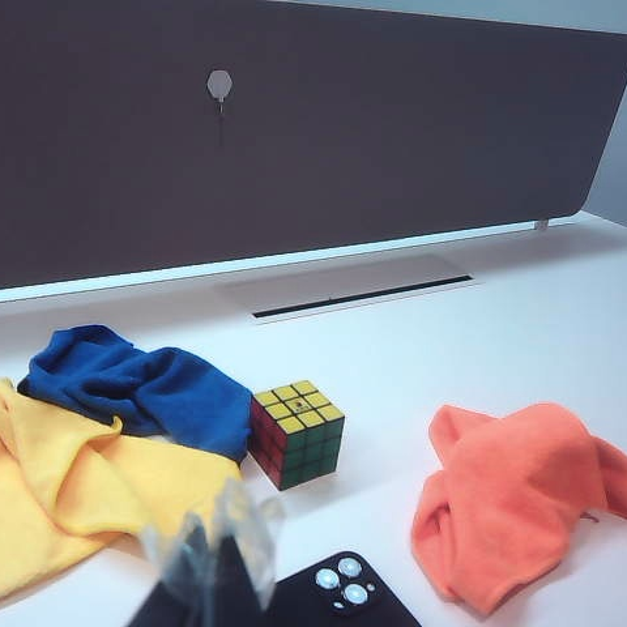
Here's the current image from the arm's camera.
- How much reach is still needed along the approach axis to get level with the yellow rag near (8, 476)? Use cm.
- 27.4cm
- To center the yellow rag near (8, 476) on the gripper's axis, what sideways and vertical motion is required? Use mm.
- 192mm to the left and 250mm down
